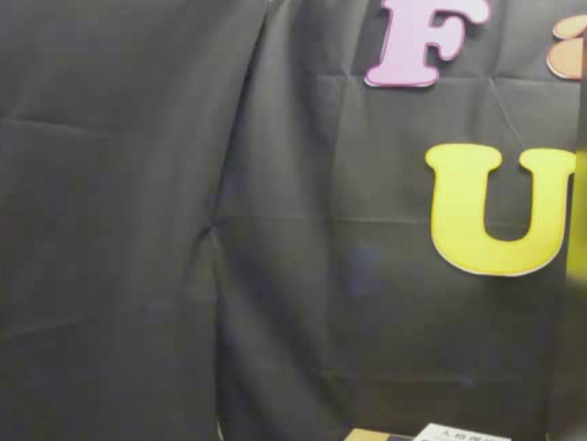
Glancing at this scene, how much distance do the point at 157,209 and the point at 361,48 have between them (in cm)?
72.0

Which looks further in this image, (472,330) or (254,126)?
(254,126)

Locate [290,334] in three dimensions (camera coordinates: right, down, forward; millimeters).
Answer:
(-18, 306, 1040)

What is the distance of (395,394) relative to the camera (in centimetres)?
91.4

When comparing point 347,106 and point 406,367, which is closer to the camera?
point 406,367

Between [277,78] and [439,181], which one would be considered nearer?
[439,181]

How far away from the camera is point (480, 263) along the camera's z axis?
2.798 feet

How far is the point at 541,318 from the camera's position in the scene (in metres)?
0.778

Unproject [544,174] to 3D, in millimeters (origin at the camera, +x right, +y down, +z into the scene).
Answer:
(531, -128, 823)

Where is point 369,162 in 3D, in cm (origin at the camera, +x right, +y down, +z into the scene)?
(17.7, -15.8, 103.4)

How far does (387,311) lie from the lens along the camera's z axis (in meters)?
0.943

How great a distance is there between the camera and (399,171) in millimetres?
997

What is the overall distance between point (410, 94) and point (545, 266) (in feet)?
1.959

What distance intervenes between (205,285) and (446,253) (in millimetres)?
600

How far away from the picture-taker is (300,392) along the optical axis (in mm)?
1026

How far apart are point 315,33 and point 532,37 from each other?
0.627 m

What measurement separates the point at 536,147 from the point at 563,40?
15.75 inches

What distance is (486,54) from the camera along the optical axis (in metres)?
1.004

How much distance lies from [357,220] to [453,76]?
489 mm

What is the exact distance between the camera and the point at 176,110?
972 mm

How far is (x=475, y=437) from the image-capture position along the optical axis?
0.631m
